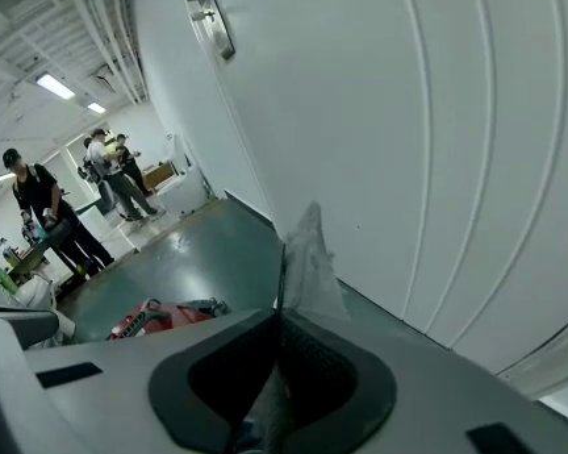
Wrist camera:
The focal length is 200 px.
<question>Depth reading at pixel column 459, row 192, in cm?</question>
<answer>about 22.4 cm</answer>
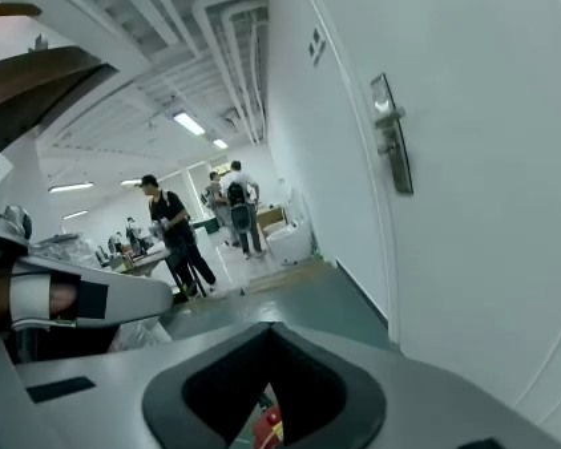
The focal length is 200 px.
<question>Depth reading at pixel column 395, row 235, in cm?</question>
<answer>about 67.3 cm</answer>
